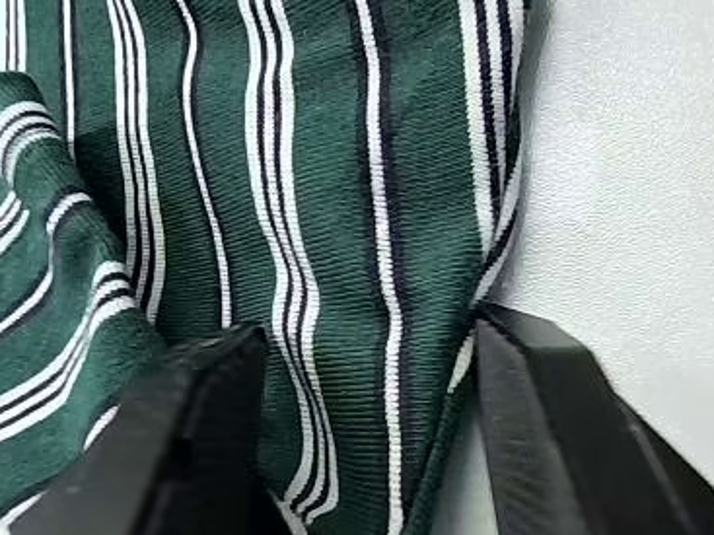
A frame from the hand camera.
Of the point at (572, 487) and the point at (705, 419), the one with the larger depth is the point at (705, 419).
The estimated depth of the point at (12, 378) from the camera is 128 mm.
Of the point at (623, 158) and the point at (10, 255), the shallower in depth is the point at (623, 158).
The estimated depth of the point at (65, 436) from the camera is 116 mm.
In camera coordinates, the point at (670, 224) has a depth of 101 mm.
